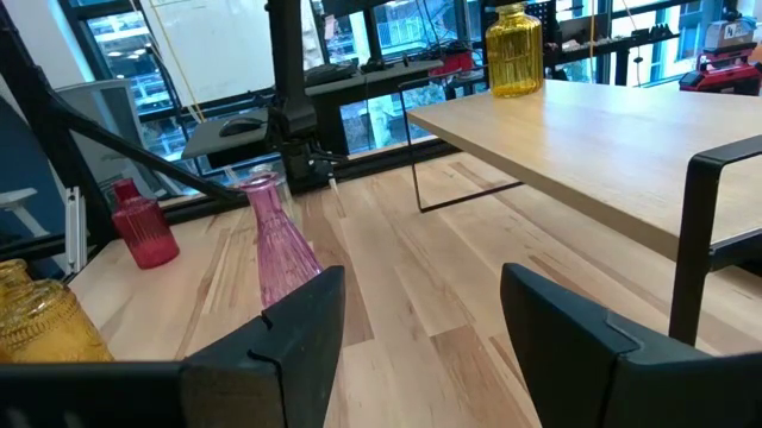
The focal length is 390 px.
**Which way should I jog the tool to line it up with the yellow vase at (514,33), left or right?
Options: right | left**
right

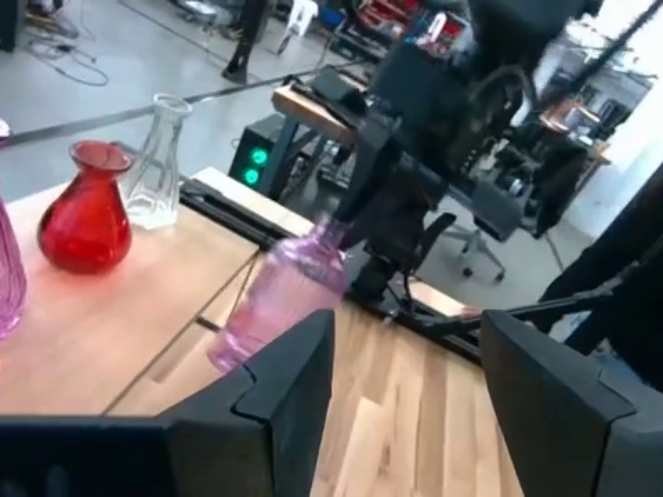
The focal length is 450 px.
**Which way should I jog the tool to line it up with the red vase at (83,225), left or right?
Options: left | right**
left

